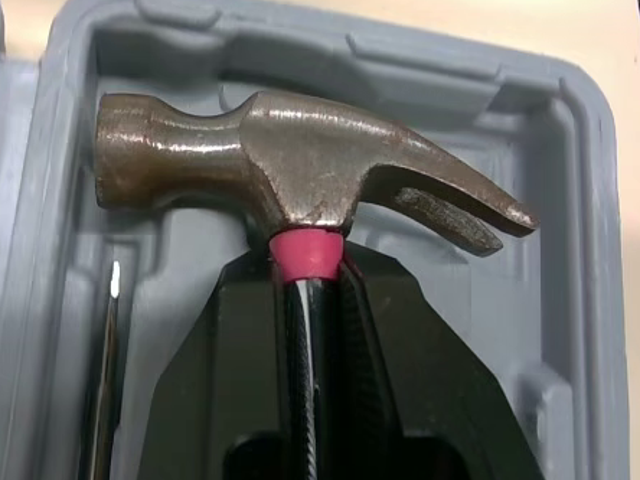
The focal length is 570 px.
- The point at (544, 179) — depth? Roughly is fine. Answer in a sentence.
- I'd say 5 inches.
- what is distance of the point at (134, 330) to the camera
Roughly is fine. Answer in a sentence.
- It's about 4 inches away.
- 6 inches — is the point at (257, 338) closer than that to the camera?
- Yes.
